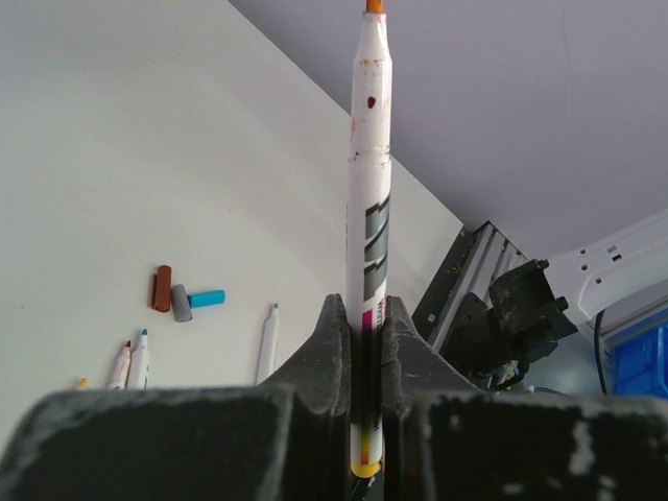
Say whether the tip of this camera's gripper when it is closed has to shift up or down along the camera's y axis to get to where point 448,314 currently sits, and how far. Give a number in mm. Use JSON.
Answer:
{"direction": "down", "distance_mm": 64}

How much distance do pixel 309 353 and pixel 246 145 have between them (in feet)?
1.62

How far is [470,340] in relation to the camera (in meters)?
0.51

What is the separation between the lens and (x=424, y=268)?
605 millimetres

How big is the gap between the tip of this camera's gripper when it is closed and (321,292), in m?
0.33

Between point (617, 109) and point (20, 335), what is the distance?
2.393 ft

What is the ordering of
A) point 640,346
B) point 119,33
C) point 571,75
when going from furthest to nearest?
point 640,346 → point 571,75 → point 119,33

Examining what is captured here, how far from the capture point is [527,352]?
45.2 centimetres

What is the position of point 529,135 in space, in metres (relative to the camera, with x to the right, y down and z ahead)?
(0.305, -0.179, 0.670)

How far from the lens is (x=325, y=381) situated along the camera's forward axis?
0.08 m

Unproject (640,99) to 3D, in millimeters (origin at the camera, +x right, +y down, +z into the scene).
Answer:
(431, -213, 590)

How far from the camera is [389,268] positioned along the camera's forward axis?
0.57m

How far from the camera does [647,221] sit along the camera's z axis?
0.39 metres

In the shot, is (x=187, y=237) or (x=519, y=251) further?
(x=519, y=251)

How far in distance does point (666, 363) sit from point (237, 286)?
761mm

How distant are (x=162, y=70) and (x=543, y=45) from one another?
50.8 centimetres

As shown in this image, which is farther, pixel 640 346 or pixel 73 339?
pixel 640 346

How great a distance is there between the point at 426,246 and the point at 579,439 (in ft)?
2.03

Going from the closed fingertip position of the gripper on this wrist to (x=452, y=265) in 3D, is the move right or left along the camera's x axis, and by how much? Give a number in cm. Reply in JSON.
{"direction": "right", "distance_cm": 16.3}

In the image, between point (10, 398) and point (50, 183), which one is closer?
point (10, 398)

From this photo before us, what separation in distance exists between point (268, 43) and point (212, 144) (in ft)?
0.98

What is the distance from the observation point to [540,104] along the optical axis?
64.4cm

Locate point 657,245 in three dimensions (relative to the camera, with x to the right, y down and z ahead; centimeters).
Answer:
(29.2, -0.4, 37.8)

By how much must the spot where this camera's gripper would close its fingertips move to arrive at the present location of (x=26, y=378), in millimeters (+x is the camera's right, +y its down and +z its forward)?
(-210, 64, 158)

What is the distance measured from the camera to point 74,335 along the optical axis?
1.101 ft

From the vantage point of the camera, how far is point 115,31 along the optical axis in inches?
21.61

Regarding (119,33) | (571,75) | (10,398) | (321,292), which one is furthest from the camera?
(571,75)
